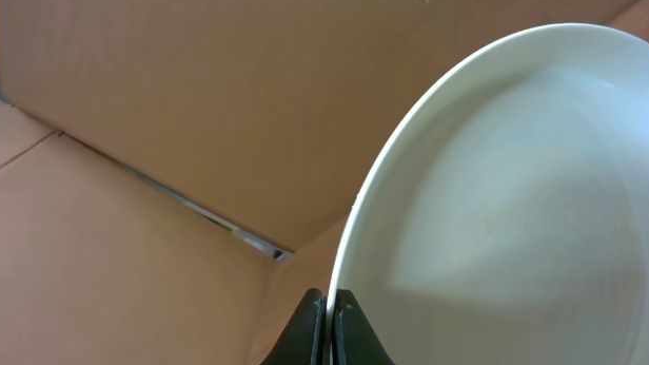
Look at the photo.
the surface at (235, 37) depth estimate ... 21.6 inches
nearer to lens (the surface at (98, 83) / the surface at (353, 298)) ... the surface at (353, 298)
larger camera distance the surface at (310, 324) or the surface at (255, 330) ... the surface at (255, 330)
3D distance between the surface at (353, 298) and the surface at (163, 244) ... 33.8 inches
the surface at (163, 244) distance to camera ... 32.9 inches
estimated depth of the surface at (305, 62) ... 22.2 inches
